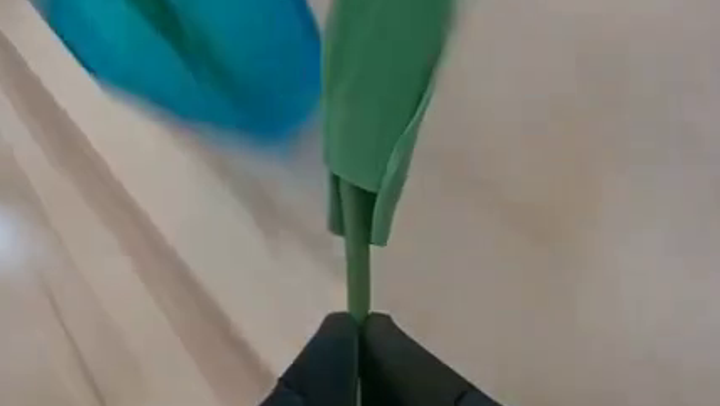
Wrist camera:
- Figure out whether the green leaf near (x=387, y=51) or the blue vase near (x=172, y=17) is nearer the camera.
- The green leaf
- Depth reading at the spot at (x=256, y=256)? Use millimeters.
- ~213 millimetres
- Tell me how far into the scene the spot at (x=246, y=378) sits, measured from the camera. Use millimeters.
- ~198 millimetres
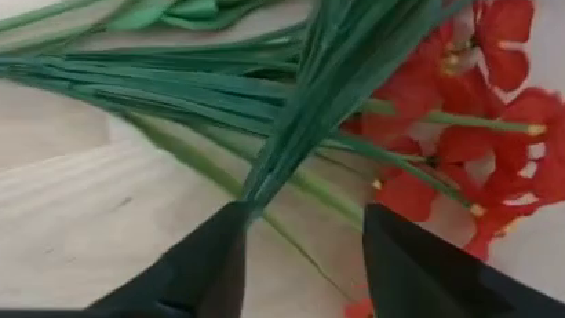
- Depth reading at the stems near (x=167, y=77)? Use millimeters.
- ~166 millimetres
- Tell me how far into the scene the spot at (x=328, y=99) sits, measured from the camera. Use millimeters.
- ~140 millimetres
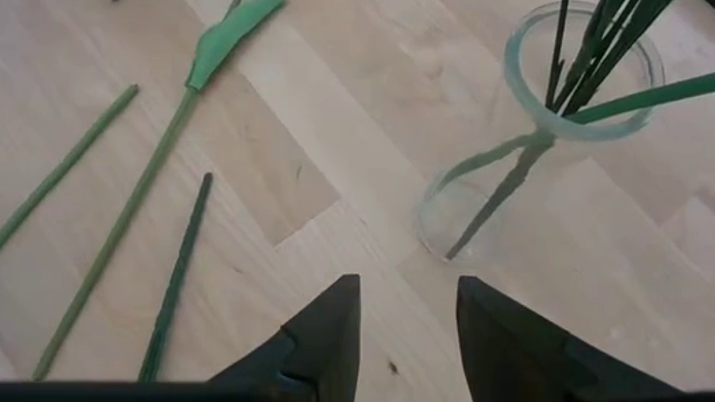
- Depth reading at the spot at (x=114, y=144)? Use millimeters.
- ~266 millimetres
- Tell me how far into the scene the spot at (x=142, y=300) sits, measured from the camera. Use millimeters.
- ~237 millimetres
